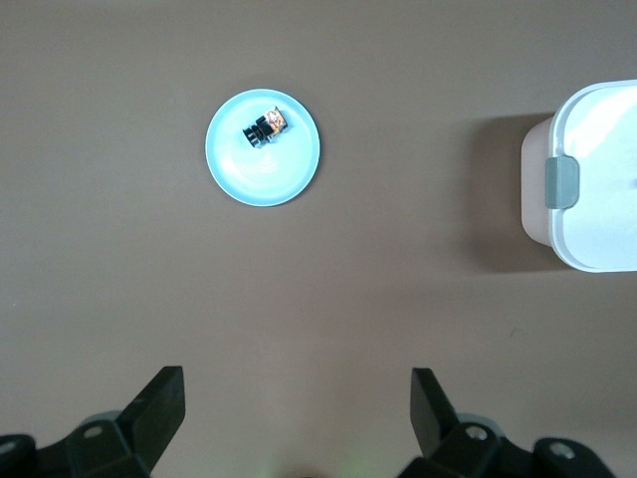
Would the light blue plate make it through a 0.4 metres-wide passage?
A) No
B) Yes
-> B
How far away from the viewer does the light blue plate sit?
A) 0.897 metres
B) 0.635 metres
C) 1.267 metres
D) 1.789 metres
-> B
